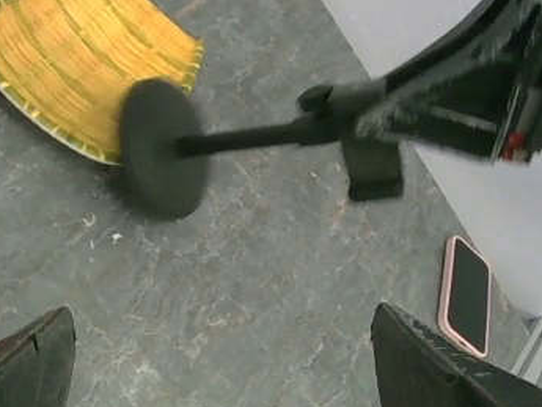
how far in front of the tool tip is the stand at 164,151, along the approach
27.9cm
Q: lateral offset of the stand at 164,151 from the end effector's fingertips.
4.8cm to the left
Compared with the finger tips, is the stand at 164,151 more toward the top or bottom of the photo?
top
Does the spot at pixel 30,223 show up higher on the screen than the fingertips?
yes
